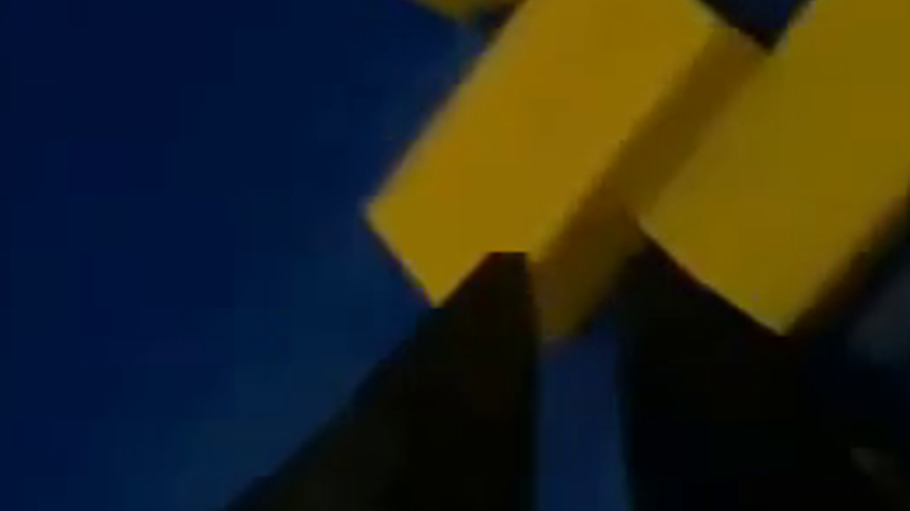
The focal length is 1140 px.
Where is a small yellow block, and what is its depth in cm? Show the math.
Pixel: (610, 68)
Opposite edges: (470, 75), (640, 205)
Size in the image = √((640 − 470)² + (205 − 75)²) = 214 px
True size ≈ 3.2 cm
Distance from the camera = focal length × true size ÷ size in the image = 1140 × 3.2 ÷ 214 = 17.0 cm
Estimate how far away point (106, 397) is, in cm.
23.4
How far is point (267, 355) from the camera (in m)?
0.215
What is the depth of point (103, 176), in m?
0.250
